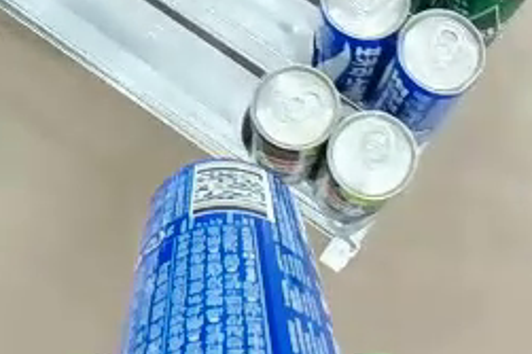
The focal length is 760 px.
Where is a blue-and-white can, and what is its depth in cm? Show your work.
Pixel: (439, 54)
Endpoints: (400, 49), (463, 92)
Span in pixels = sqrt((463 - 400)^2 + (92 - 49)^2) = 76 px
Actual span ≈ 4.4 cm
Distance = focal length * actual span / span in pixels = 760 * 4.4 / 76 = 44.0 cm
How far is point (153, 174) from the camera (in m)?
0.560
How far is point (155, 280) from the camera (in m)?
0.157
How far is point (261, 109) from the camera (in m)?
0.442
